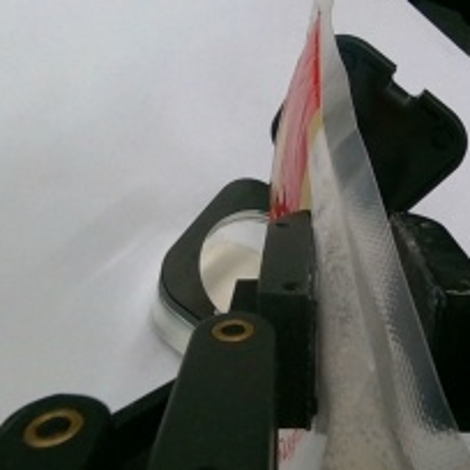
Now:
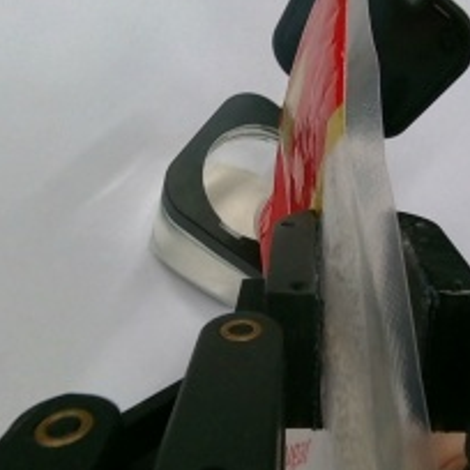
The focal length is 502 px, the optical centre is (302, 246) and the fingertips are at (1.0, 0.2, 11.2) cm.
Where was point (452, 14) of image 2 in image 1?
[443, 116]
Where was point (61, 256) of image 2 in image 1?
[60, 332]
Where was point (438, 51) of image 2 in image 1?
[431, 147]
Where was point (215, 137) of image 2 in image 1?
[214, 222]
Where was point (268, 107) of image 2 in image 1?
[265, 191]
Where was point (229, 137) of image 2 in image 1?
[228, 221]
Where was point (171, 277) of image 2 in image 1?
[169, 354]
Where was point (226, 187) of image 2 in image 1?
[224, 269]
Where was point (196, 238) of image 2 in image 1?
[191, 325]
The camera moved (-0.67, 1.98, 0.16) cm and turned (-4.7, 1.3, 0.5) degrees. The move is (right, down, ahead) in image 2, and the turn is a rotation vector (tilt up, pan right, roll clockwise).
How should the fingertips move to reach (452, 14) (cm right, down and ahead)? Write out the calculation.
Match in image 1: (443, 116)
Lens distortion: small
With the camera's turn undone = (443, 116) rotated by (4.7, -1.3, -0.5) degrees = (433, 71)
Shift in y = 71 - 14 = 57 px
Pixels from centre = 71 - 246 = -175 px
Depth = (focal length * move down - pixels from centre * move ahead) / shift = (502 * 1.98 - (-175) * 0.16) / 57 = (993.96 - (-28)) / 57 = 1021.96 / 57 = 17.9 cm
Right of the camera = (x - centre x) * depth / focal length = (452 - 302) * 17.9 / 502 = 5.3 cm
Down from the camera = (y - centre y) * depth / focal length = (14 - 246) * 17.9 / 502 = -8.3 cm
From the fingertips = (right, down, depth) - fingertips = (5.3, -8.3, 17.9) - (1.0, 0.2, 11.2) = (4.3, -8.5, 6.7) cm
Between the fingers? no
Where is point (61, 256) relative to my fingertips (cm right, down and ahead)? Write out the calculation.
Match in image 1: (60, 332)
Lens distortion: small
With the camera's turn undone = (60, 332) rotated by (4.7, -1.3, -0.5) degrees = (49, 293)
Shift in y = 293 - 256 = 37 px
Pixels from centre = 293 - 246 = 47 px
Depth = (focal length * move down - pixels from centre * move ahead) / shift = (502 * 1.98 - 47 * 0.16) / 37 = (993.96 - 7.52) / 37 = 986.44 / 37 = 26.7 cm
Right of the camera = (x - centre x) * depth / focal length = (61 - 302) * 26.7 / 502 = -12.8 cm
Down from the camera = (y - centre y) * depth / focal length = (256 - 246) * 26.7 / 502 = 0.5 cm
From the fingertips = (right, down, depth) - fingertips = (-12.8, 0.5, 26.7) - (1.0, 0.2, 11.2) = (-13.8, 0.3, 15.5) cm
Between the fingers? no
